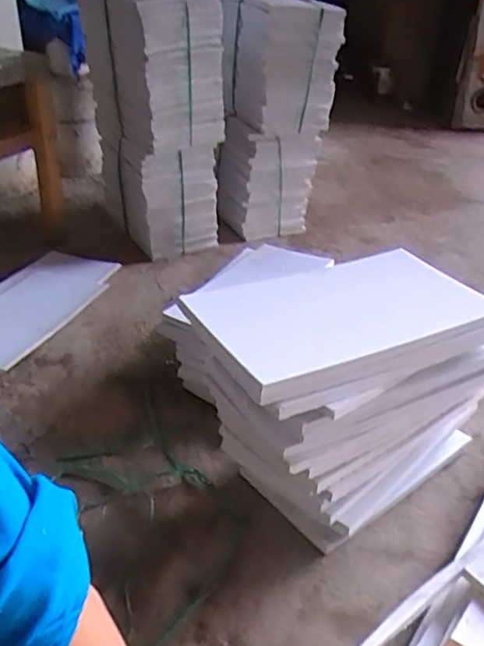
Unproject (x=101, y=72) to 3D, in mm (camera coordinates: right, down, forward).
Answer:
(-293, -523, 1267)

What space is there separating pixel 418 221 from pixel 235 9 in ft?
2.096

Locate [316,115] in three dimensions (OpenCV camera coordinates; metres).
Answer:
(0.156, -0.439, 1.298)

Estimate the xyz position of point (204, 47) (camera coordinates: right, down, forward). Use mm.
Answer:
(-69, -502, 1115)

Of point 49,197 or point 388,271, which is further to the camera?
point 49,197

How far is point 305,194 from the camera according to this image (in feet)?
4.582

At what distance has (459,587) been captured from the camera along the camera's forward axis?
58.1cm

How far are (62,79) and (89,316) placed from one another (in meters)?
0.828

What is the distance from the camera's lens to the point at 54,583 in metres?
0.254

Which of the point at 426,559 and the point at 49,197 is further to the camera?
the point at 49,197

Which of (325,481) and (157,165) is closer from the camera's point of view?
(325,481)

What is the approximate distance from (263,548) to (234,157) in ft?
2.980

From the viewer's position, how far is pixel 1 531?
248 millimetres

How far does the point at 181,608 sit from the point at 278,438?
0.752 feet

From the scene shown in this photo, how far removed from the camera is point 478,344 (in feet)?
2.033

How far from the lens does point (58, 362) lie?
3.182 feet

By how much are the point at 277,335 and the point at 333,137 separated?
4.529ft

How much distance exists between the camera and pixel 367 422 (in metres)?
0.579

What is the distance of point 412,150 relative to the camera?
199.8 centimetres

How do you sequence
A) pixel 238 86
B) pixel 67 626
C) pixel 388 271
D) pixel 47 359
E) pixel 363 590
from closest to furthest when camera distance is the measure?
pixel 67 626 < pixel 363 590 < pixel 388 271 < pixel 47 359 < pixel 238 86

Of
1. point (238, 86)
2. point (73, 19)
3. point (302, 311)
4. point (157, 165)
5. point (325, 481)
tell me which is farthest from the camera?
point (73, 19)

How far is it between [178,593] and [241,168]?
36.12 inches

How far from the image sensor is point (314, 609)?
627mm
